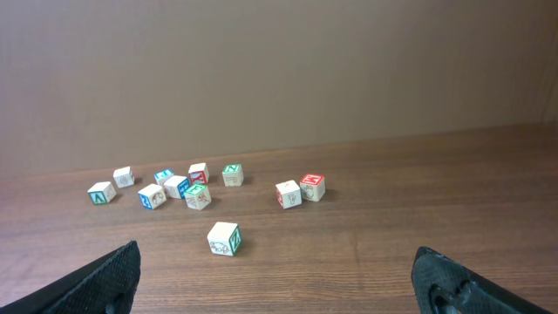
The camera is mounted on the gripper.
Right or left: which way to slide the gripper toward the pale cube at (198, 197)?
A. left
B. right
A. left
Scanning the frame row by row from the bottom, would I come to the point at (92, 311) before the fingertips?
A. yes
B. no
A. yes
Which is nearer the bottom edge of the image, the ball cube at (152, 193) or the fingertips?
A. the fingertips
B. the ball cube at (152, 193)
A. the fingertips
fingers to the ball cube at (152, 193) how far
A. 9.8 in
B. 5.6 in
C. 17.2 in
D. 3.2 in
C. 17.2 in
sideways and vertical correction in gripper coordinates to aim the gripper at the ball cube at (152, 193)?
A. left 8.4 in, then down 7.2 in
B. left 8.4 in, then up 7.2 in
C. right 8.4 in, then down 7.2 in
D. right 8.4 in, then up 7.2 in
A. left 8.4 in, then down 7.2 in
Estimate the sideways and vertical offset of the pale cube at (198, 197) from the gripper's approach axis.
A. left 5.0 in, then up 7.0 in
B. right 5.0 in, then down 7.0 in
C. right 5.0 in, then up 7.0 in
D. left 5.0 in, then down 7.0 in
D. left 5.0 in, then down 7.0 in
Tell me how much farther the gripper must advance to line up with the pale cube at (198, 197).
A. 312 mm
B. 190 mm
A. 312 mm
